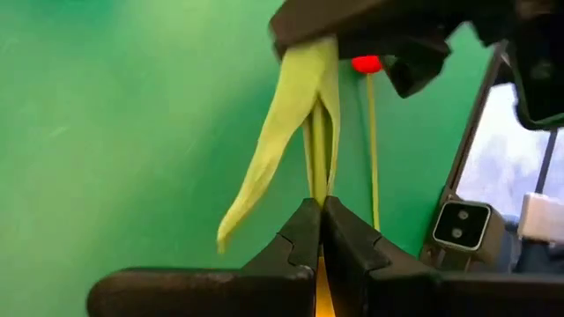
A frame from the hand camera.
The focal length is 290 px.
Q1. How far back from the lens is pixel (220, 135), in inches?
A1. 8.5

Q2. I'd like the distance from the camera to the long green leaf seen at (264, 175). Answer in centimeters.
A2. 10.8

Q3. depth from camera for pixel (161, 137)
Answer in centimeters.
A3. 19.8

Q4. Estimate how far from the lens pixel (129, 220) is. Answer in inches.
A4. 7.4

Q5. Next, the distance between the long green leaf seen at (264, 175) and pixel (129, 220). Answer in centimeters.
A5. 12.9

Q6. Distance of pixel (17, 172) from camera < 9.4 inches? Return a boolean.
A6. True

